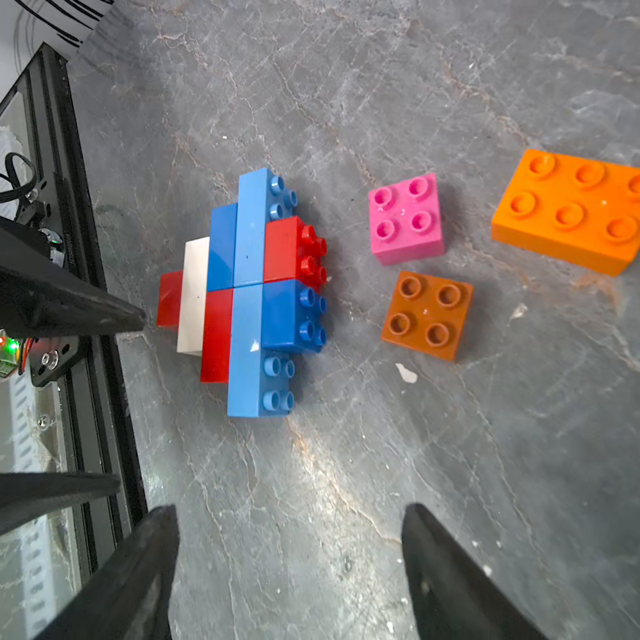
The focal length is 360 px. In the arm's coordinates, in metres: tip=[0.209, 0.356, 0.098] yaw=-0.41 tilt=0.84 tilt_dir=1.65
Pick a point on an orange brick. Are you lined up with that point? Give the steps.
Orange brick: at (576, 212)
Going straight down, the gripper lands at: (375, 477)
Gap right in the image ≈ 0.088 m
Gap up in the image ≈ 0.097 m
Image right, in the arm's axes = (cos(yaw), sin(yaw)) = (cos(-0.41), sin(-0.41)) = (0.917, -0.399)
Image up, in the arm's axes = (-sin(yaw), cos(yaw)) = (0.399, 0.917)
Move = gap right * image right + gap up * image up = 0.088 * (0.917, -0.399) + 0.097 * (0.399, 0.917) = (0.119, 0.054) m
New position = tip + move = (0.209, 0.356) + (0.119, 0.054) = (0.328, 0.410) m
Length of the move = sqrt(0.119^2 + 0.054^2) = 0.131 m
Lined up (within 0.02 m)? 0.131 >= 0.02, so no
